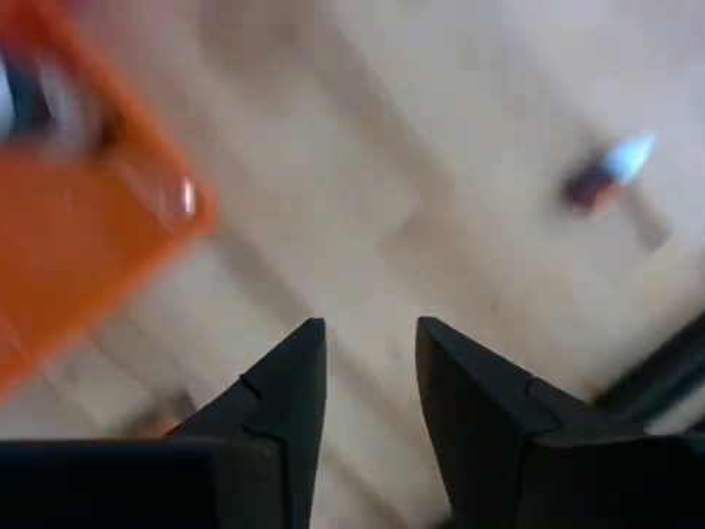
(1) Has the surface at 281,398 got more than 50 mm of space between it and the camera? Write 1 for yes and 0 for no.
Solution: 1
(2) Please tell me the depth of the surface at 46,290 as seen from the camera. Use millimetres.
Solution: 240 mm.
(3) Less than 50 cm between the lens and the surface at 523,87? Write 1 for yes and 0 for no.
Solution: 1
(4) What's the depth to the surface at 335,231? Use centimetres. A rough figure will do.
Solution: 25 cm.
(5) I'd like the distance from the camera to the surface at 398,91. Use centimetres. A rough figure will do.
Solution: 24 cm.
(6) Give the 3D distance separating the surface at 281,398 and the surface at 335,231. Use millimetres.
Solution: 186 mm.
